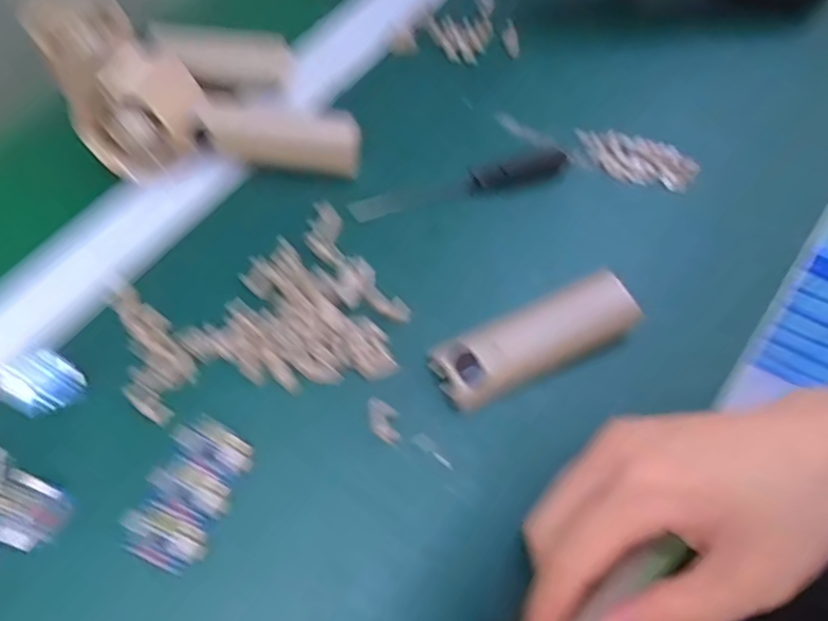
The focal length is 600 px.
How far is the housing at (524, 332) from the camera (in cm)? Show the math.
Edge pixels: (440, 388), (631, 293)
True span across the line of sight ≈ 11.1 cm
Apparent span = sqrt((631 - 440)^2 + (388 - 293)^2) = 213 px
Distance from the camera = focal length * true span / apparent span = 600 * 11.1 / 213 = 31.3 cm
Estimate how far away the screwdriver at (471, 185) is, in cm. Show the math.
Edge pixels: (354, 219), (568, 156)
True span across the line of sight ≈ 13.8 cm
Apparent span = sqrt((568 - 354)^2 + (219 - 156)^2) = 223 px
Distance from the camera = focal length * true span / apparent span = 600 * 13.8 / 223 = 37.1 cm
